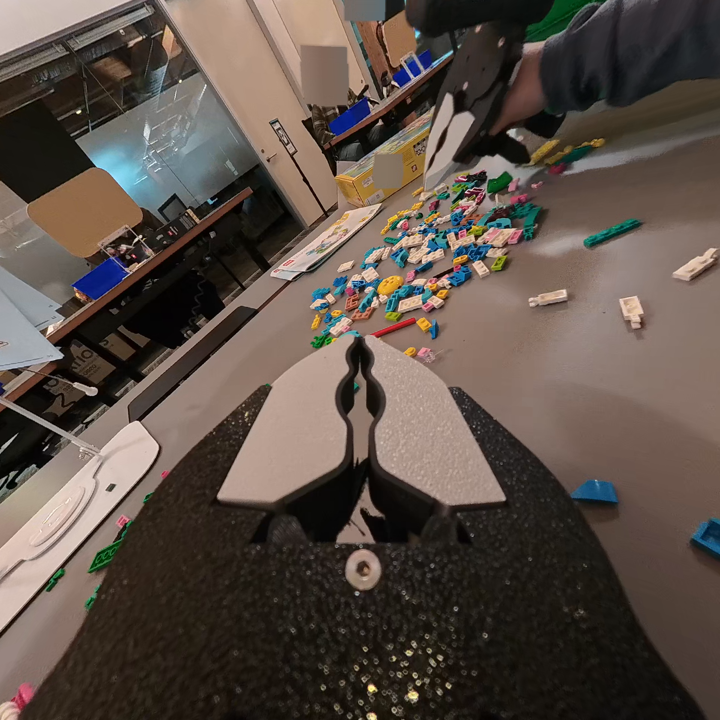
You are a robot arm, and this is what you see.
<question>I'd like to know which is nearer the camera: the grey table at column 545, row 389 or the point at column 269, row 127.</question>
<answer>the grey table at column 545, row 389</answer>
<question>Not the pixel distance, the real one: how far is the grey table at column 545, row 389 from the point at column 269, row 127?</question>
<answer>467.4 cm</answer>
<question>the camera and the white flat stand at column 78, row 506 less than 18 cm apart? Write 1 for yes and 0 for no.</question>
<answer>0</answer>
